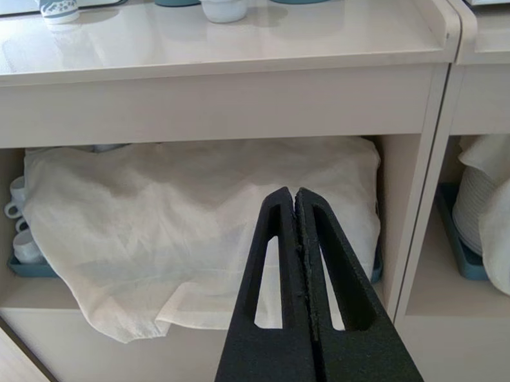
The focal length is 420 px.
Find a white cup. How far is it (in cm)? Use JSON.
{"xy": [27, 251], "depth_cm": 89.5}
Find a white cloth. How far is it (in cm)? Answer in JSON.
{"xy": [142, 211], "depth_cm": 79.4}
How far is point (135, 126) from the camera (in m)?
0.54
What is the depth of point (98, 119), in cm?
53.5
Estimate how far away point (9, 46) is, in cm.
57.9
